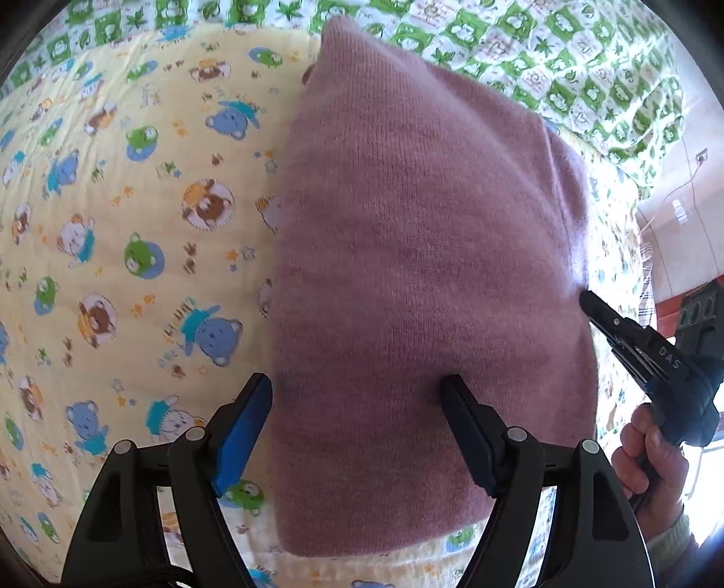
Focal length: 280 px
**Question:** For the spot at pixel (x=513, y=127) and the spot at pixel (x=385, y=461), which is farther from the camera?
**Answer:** spot at pixel (x=513, y=127)

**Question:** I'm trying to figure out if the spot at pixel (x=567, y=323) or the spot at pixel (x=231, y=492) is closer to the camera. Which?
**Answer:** spot at pixel (x=231, y=492)

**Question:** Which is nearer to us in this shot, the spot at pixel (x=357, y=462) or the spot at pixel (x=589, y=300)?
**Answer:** spot at pixel (x=357, y=462)

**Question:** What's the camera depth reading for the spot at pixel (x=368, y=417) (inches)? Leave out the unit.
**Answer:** 4.5

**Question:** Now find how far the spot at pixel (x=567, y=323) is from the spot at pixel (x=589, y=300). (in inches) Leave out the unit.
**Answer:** 1.6

